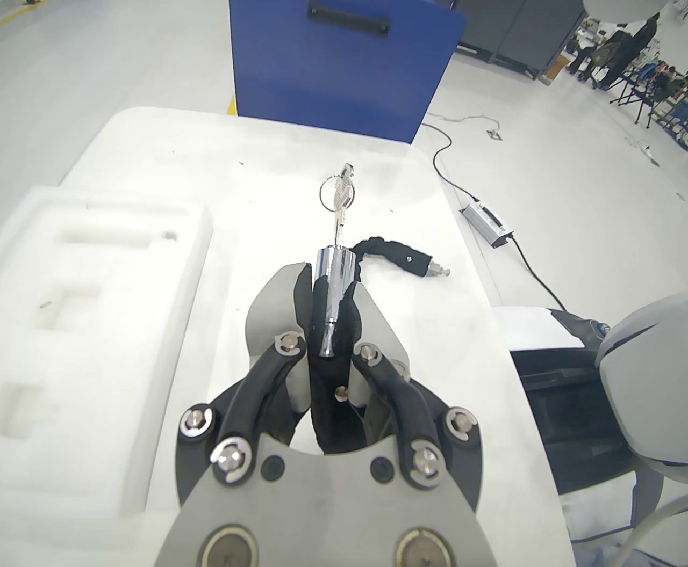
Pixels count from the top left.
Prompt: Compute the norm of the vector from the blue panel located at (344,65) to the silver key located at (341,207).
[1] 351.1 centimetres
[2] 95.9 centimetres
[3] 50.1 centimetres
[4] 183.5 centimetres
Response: 3

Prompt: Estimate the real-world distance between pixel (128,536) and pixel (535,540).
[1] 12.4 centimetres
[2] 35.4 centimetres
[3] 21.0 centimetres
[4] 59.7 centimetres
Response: 2

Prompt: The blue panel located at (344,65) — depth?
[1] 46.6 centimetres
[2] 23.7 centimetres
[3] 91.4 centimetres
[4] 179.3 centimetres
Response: 1

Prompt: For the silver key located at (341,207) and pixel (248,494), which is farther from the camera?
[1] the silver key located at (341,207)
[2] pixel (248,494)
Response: 1

